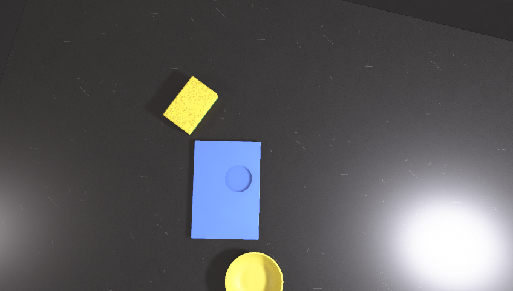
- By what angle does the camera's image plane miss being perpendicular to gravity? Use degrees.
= 6
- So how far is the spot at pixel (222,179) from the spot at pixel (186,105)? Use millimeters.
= 161
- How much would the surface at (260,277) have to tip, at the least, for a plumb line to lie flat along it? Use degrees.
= 90
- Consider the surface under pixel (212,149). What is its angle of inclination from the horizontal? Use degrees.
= 0
